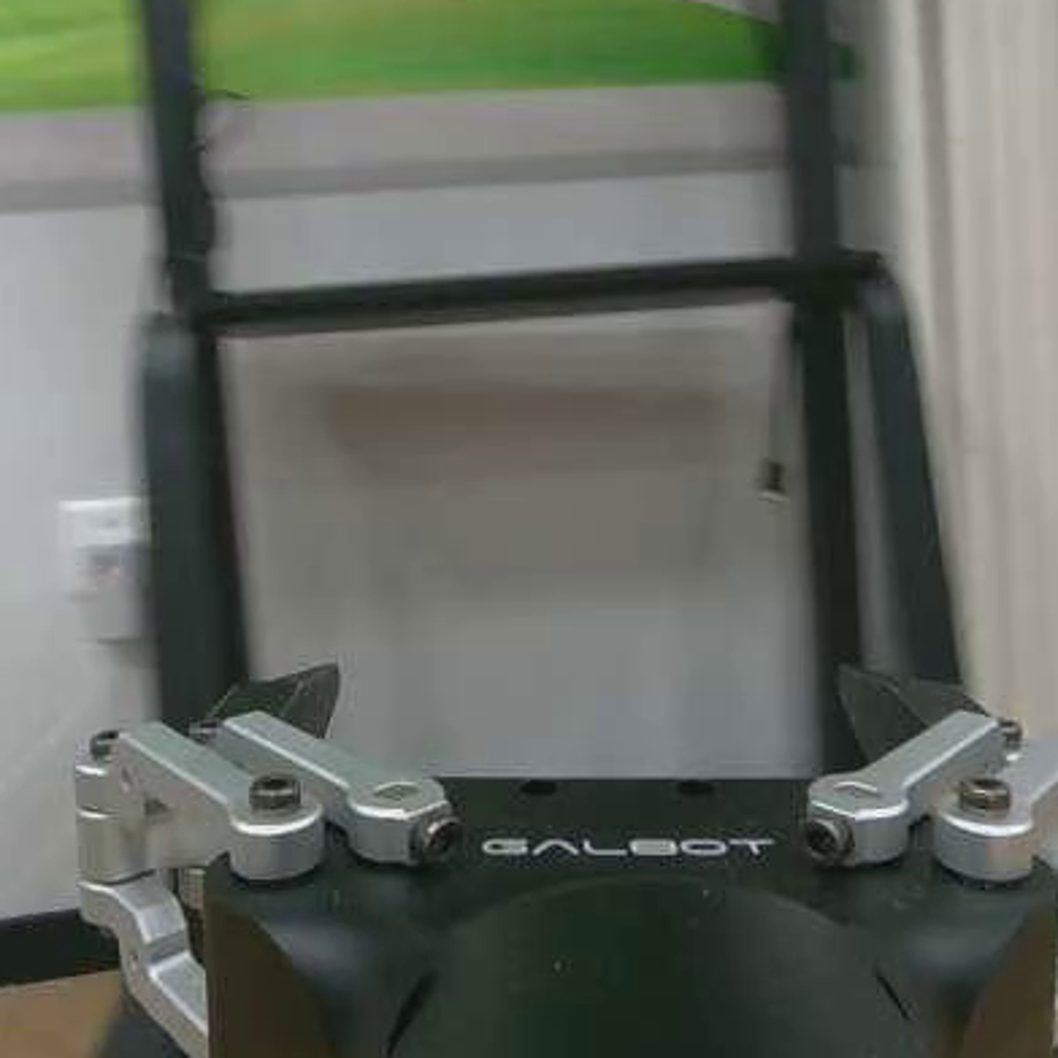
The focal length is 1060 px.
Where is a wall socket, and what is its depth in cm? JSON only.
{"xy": [104, 531], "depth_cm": 92.9}
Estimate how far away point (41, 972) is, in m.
0.952
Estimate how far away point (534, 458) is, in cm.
100.5
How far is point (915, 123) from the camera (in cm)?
90.6
